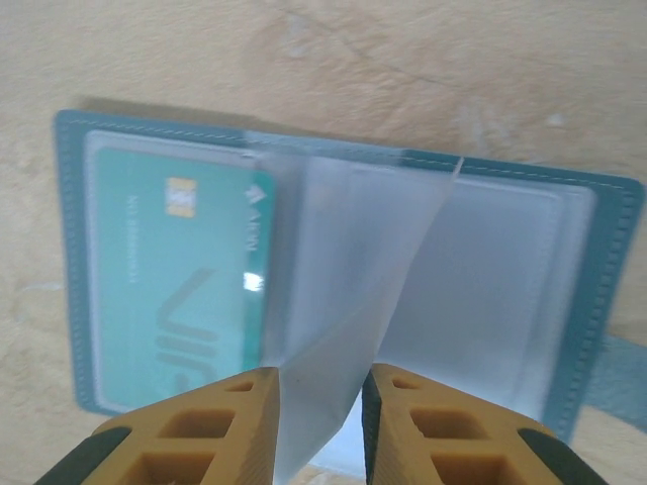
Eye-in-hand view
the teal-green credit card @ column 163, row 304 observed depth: 0.124 m.
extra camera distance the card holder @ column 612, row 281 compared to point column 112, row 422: 0.034 m.
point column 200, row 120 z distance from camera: 0.116 m.
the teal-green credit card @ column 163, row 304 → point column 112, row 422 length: 0.061 m.
